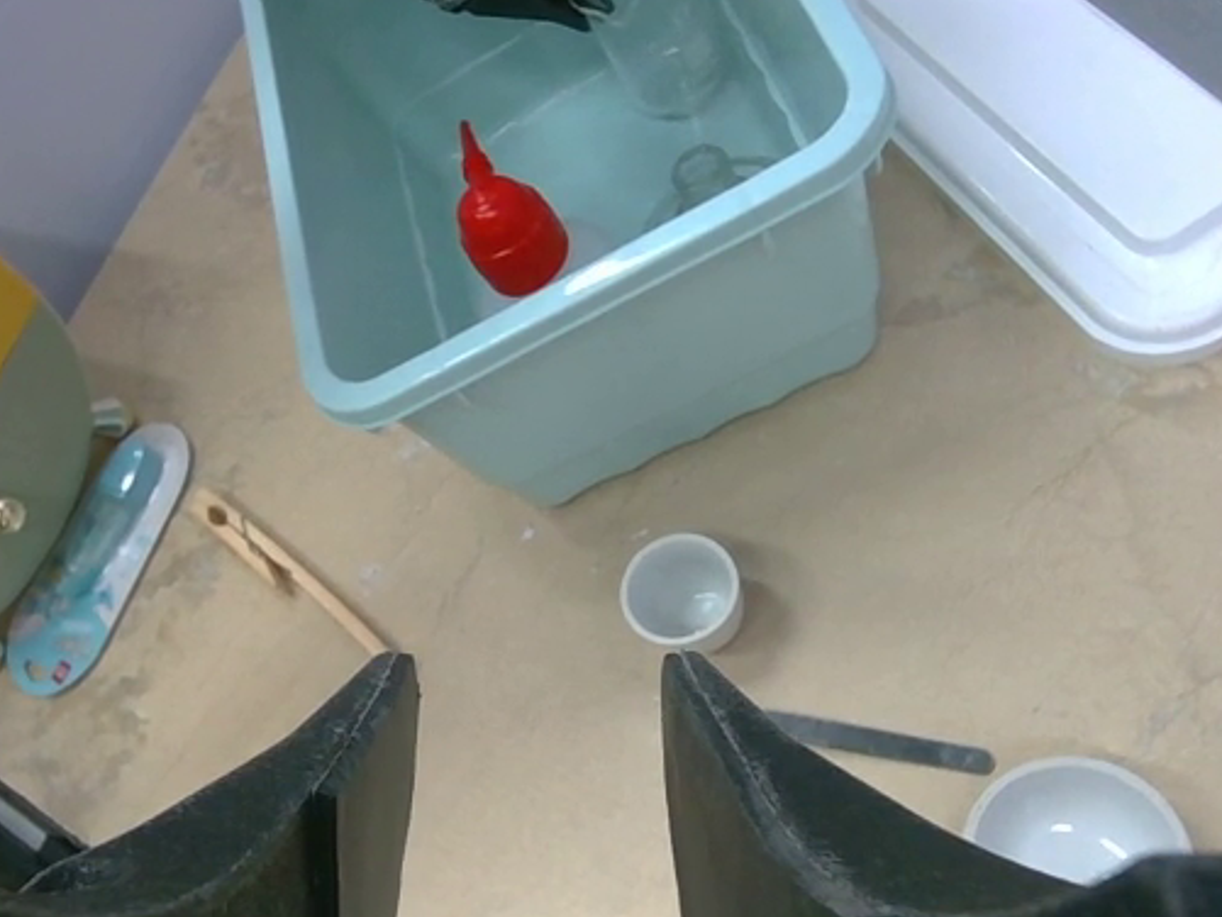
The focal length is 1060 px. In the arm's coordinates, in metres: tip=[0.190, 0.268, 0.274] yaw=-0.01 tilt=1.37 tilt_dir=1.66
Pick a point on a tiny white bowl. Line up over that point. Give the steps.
Tiny white bowl: pixel (1071, 815)
Going straight down, the gripper lands at: (882, 914)
Gap right in the picture ≈ 0.066 m
Gap up in the picture ≈ 0.025 m
Picture right, in the arm's axes = (cos(yaw), sin(yaw)) = (cos(-0.01), sin(-0.01)) = (1.000, -0.010)
Picture up, in the arm's axes = (-sin(yaw), cos(yaw)) = (0.010, 1.000)
Move = gap right × picture right + gap up × picture up = 0.066 × (1.000, -0.010) + 0.025 × (0.010, 1.000) = (0.066, 0.024) m
New position = tip + move = (0.190, 0.268) + (0.066, 0.024) = (0.256, 0.292) m
Distance to move = √(0.066² + 0.024²) = 0.070 m
Lined up before the move (within 0.02 m)? 0.070 ≥ 0.02, so no
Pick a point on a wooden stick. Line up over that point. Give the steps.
Wooden stick: pixel (267, 559)
Going straight down, the gripper lands at: (882, 914)
Gap right in the picture ≈ -0.272 m
Gap up in the picture ≈ 0.185 m
Picture right, in the arm's axes = (cos(yaw), sin(yaw)) = (cos(-0.01), sin(-0.01)) = (1.000, -0.010)
Picture up, in the arm's axes = (-sin(yaw), cos(yaw)) = (0.010, 1.000)
Move = gap right × picture right + gap up × picture up = -0.272 × (1.000, -0.010) + 0.185 × (0.010, 1.000) = (-0.270, 0.188) m
New position = tip + move = (0.190, 0.268) + (-0.270, 0.188) = (-0.080, 0.456) m
Distance to move = √((-0.270)² + 0.188²) = 0.329 m
Lined up before the move (within 0.02 m)? 0.329 ≥ 0.02, so no
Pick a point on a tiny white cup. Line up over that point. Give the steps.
Tiny white cup: pixel (684, 596)
Going straight down, the gripper lands at: (882, 914)
Gap right in the picture ≈ -0.055 m
Gap up in the picture ≈ 0.121 m
Picture right, in the arm's axes = (cos(yaw), sin(yaw)) = (cos(-0.01), sin(-0.01)) = (1.000, -0.010)
Picture up, in the arm's axes = (-sin(yaw), cos(yaw)) = (0.010, 1.000)
Move = gap right × picture right + gap up × picture up = -0.055 × (1.000, -0.010) + 0.121 × (0.010, 1.000) = (-0.054, 0.122) m
New position = tip + move = (0.190, 0.268) + (-0.054, 0.122) = (0.136, 0.390) m
Distance to move = √((-0.054)² + 0.122²) = 0.133 m
Lined up before the move (within 0.02 m)? 0.133 ≥ 0.02, so no
